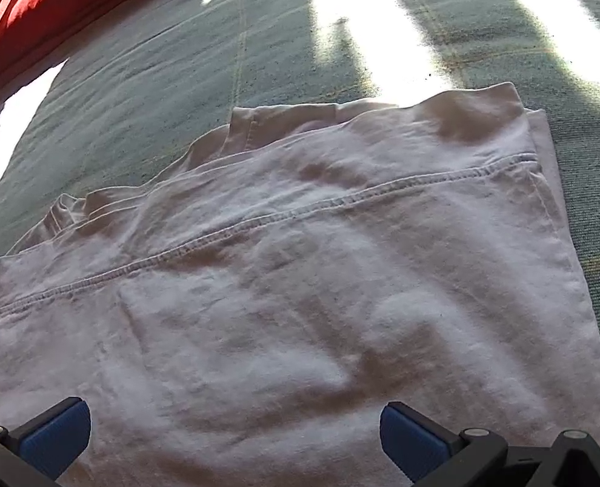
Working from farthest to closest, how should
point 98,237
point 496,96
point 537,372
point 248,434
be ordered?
point 98,237, point 496,96, point 248,434, point 537,372

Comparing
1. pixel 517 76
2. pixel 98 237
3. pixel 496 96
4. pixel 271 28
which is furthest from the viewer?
pixel 271 28

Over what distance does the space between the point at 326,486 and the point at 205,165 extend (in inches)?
8.09

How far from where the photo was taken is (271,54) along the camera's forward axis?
0.348m

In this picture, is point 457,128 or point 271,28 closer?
point 457,128

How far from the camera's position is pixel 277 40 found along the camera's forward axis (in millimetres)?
357

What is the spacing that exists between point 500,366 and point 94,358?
0.210 meters

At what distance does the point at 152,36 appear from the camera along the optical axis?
0.505 metres

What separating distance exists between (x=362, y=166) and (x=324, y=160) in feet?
0.080

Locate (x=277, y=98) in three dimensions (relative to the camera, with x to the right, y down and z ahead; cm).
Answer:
(-1.4, -10.2, 30.7)

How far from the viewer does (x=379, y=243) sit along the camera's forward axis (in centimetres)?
20.1

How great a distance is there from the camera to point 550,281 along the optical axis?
158 mm

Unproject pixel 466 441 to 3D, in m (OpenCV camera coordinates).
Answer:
(0.037, 0.041, 0.086)

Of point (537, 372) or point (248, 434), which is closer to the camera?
point (537, 372)

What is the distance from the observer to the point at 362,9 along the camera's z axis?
33.7cm

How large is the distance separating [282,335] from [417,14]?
0.262 metres

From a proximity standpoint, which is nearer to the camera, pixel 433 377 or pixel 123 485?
pixel 433 377

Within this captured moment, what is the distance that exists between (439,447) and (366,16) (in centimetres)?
32.8

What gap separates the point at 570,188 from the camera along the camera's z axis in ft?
0.641

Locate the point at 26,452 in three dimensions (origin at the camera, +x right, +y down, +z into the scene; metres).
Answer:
(-0.061, 0.046, 0.080)

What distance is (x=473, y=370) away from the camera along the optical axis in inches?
6.03

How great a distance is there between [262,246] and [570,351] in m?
0.149

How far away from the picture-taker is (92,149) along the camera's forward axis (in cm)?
38.9
